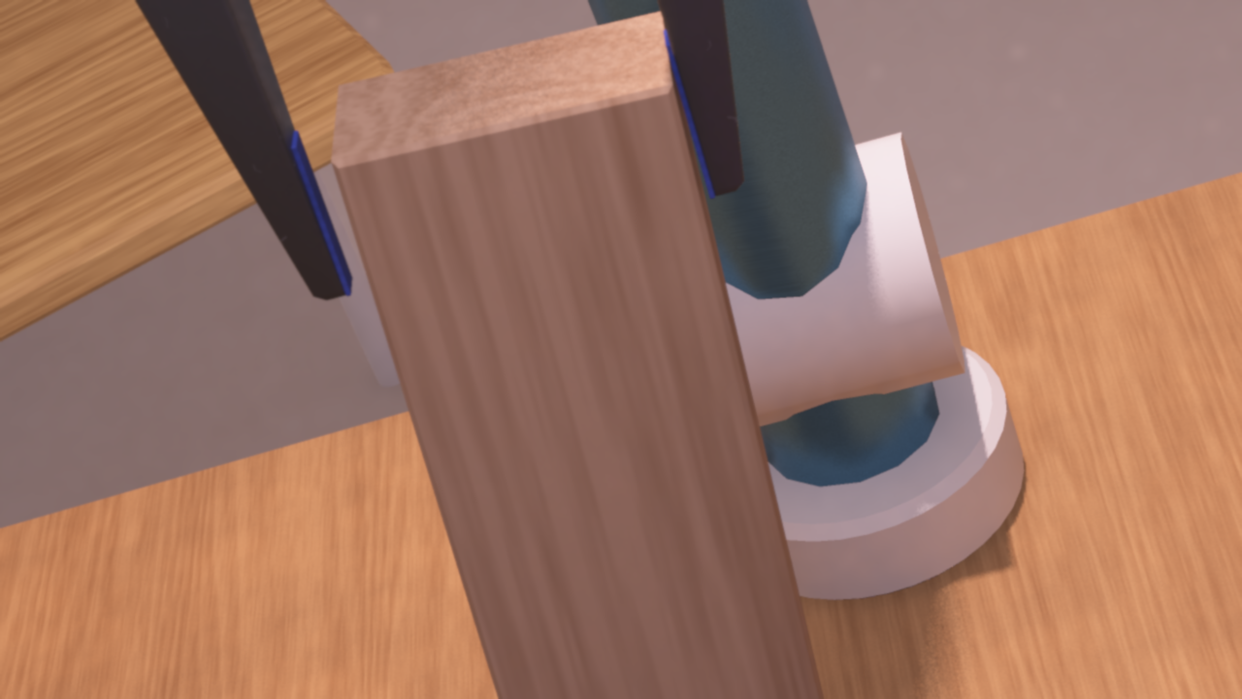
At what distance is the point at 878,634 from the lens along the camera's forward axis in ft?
3.001

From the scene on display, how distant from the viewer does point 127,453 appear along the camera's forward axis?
7.710 feet

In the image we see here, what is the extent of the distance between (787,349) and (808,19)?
11.1 centimetres

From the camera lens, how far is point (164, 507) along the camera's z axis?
1.096m

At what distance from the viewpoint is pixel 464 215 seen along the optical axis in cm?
44.8

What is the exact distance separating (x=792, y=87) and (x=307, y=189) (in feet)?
1.260

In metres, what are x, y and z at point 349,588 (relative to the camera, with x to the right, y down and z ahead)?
(-0.100, 0.088, 1.020)

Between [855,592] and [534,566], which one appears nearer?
[534,566]

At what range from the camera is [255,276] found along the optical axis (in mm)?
2509

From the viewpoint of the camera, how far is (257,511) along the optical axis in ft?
3.526

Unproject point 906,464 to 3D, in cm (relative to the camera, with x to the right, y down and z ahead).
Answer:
(9.5, 3.8, 92.2)

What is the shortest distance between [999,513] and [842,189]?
0.139 m

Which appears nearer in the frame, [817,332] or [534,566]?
[534,566]

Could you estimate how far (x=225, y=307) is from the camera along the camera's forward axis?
2.483 metres

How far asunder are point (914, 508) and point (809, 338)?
73 mm

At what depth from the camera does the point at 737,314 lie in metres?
0.877

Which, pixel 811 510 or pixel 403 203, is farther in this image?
pixel 811 510

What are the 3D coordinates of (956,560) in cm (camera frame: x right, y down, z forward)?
(11.1, 7.0, 92.3)

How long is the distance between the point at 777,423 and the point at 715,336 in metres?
0.458

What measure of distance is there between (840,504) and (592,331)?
466mm

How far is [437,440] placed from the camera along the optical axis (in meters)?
0.469

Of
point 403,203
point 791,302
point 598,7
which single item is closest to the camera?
point 403,203

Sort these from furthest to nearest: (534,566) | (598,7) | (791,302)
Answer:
(791,302), (598,7), (534,566)
